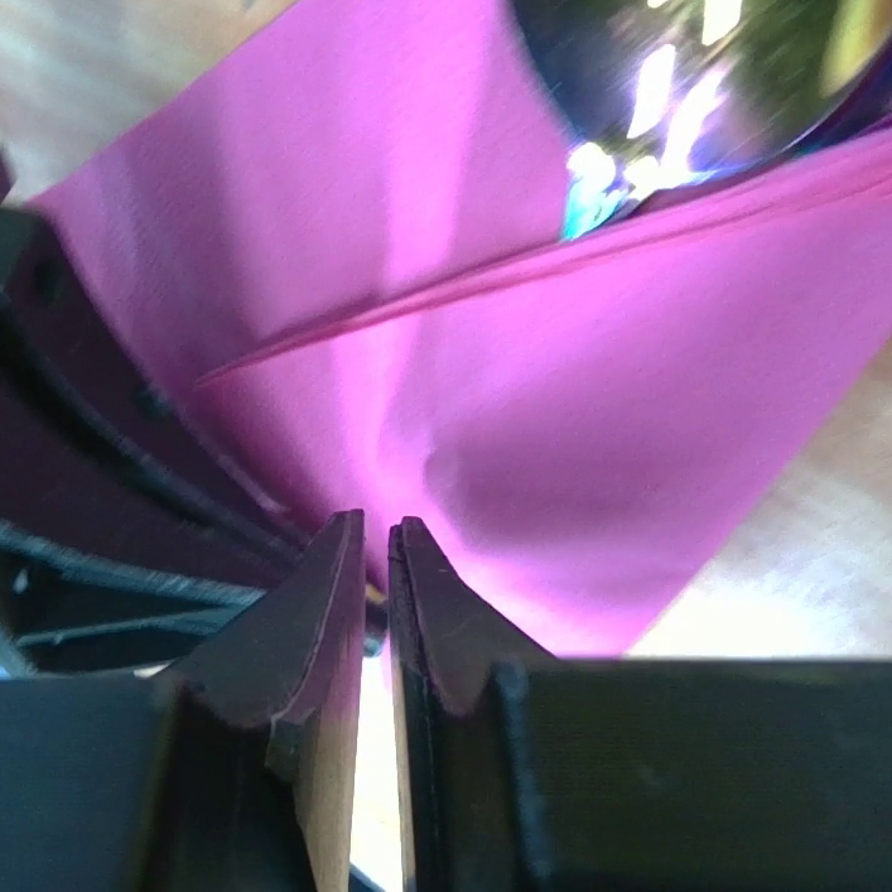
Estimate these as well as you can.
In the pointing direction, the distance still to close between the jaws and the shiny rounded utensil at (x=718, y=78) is 1.0 centimeters.
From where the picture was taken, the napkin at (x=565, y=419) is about 13.2 centimeters away.
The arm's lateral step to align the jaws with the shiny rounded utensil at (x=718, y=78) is 4.0 centimeters to the right.
